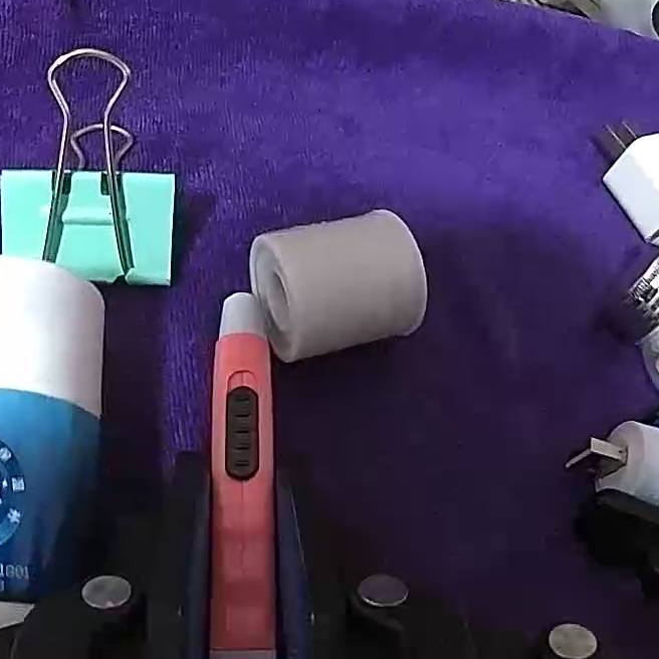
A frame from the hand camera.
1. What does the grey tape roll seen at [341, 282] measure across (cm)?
Approximately 3.6 centimetres.
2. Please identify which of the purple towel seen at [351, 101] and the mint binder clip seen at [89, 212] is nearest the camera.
The mint binder clip.
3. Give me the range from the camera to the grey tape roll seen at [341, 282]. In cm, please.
Approximately 12.4 centimetres.
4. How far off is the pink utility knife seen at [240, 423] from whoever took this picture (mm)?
Approximately 118 millimetres.
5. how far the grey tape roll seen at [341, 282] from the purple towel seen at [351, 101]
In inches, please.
Approximately 3.4 inches.
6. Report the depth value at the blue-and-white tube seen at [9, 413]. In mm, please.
Approximately 94 millimetres.
